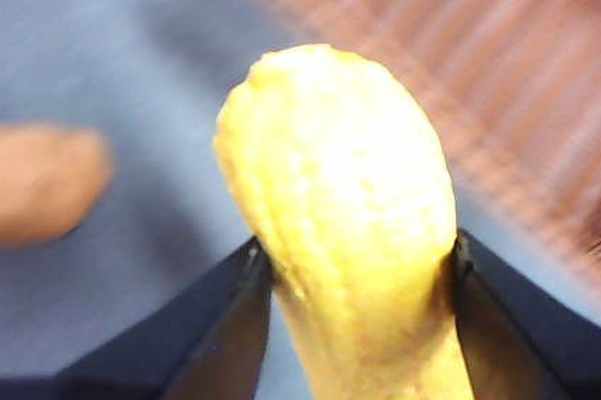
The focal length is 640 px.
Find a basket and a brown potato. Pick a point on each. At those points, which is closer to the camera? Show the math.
Basket: at (594, 68), depth ~ 43.4 cm
Brown potato: at (4, 183), depth ~ 31.2 cm
Compare the depths: 31.2 < 43.4
Closer: brown potato
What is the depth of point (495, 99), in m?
0.42
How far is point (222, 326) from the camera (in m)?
0.10
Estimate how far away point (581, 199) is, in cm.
40.9
